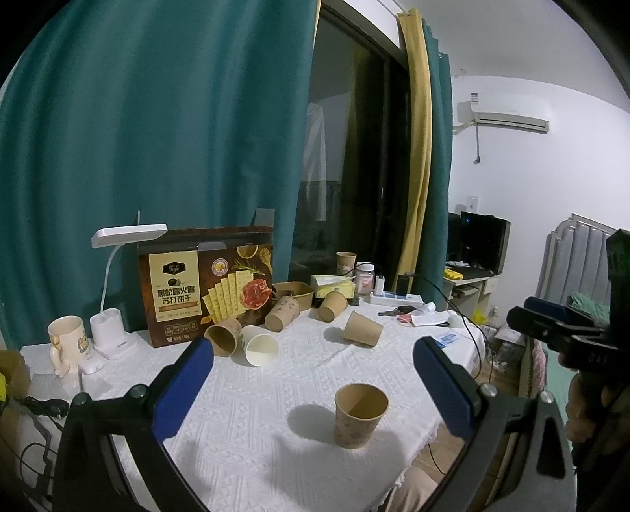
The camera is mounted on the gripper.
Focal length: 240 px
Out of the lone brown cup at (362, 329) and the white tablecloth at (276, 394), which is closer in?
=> the white tablecloth
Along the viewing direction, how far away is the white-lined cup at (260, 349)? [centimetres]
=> about 46.1 centimetres
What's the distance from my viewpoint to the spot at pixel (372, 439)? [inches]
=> about 11.5 inches
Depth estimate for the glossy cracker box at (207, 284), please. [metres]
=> about 0.505 metres
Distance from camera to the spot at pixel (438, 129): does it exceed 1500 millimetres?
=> no
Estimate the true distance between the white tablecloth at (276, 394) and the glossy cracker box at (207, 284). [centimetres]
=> about 28.1 centimetres
